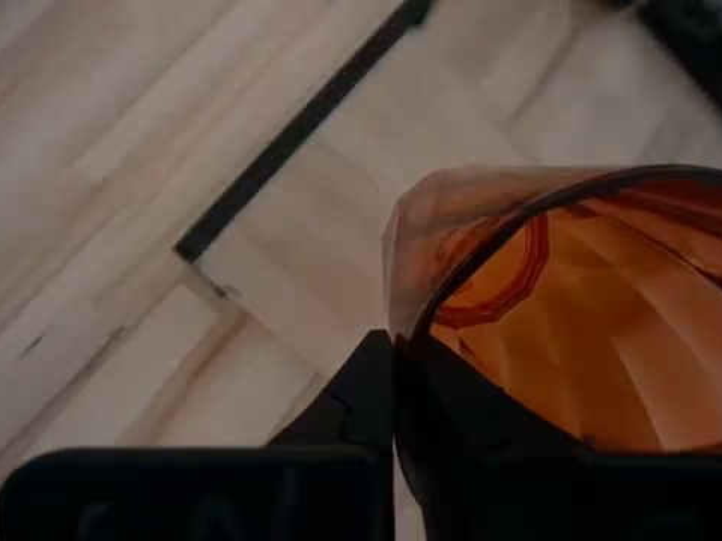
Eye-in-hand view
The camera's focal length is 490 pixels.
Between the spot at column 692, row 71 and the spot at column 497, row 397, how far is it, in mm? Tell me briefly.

650 mm

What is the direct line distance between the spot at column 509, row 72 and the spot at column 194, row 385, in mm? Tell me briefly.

Roughly 413 mm in a straight line.

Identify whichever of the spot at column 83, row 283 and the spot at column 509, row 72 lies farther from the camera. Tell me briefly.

The spot at column 509, row 72.

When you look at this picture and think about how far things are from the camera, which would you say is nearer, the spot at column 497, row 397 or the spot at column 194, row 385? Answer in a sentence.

The spot at column 497, row 397 is closer to the camera.

